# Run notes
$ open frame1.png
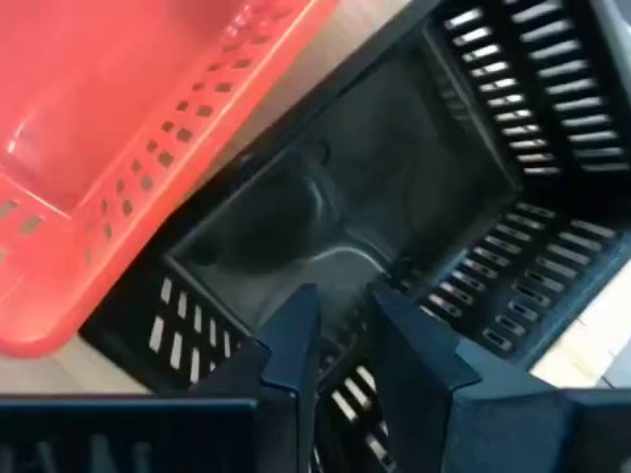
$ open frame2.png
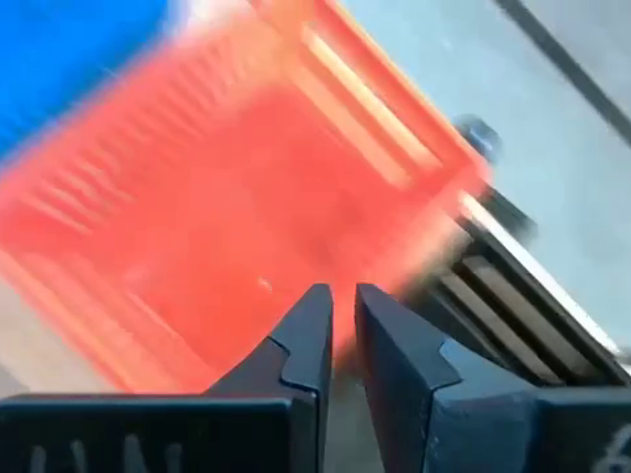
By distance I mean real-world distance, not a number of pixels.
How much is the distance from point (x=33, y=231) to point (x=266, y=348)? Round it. 17 cm
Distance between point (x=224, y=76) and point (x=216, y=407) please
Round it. 21 cm
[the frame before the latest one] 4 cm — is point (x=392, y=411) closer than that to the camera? No
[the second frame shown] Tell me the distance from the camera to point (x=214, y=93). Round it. 22 cm
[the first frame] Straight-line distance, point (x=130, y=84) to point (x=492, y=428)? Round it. 17 cm
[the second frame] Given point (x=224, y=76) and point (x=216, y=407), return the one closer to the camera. Point (x=216, y=407)
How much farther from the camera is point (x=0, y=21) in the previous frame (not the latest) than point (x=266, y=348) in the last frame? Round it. 8 cm
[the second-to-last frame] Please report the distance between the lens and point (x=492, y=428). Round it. 5 cm
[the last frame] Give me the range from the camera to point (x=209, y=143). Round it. 22 cm
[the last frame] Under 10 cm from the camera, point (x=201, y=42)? No
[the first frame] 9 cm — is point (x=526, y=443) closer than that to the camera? Yes
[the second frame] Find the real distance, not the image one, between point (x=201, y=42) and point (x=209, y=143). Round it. 5 cm
